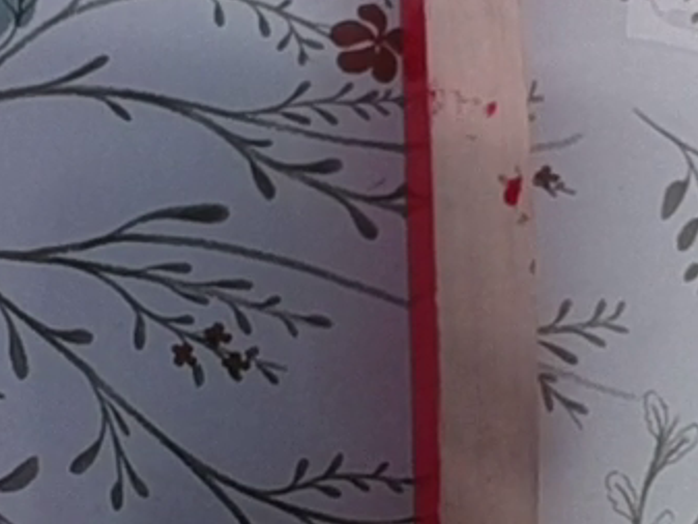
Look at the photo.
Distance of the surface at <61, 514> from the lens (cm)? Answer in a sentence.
The surface at <61, 514> sits 11.2 cm from the camera.
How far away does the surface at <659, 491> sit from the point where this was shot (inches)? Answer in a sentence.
Seen from the camera, the surface at <659, 491> lies at a depth of 4.8 in.
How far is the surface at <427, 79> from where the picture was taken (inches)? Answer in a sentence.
The range from the camera to the surface at <427, 79> is 4.0 in.
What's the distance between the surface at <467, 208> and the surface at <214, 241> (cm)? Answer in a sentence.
The Euclidean distance from the surface at <467, 208> to the surface at <214, 241> measures 4.2 cm.
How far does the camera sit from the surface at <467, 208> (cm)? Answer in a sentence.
The camera sees the surface at <467, 208> at a depth of 10.0 cm.
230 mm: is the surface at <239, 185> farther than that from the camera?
No
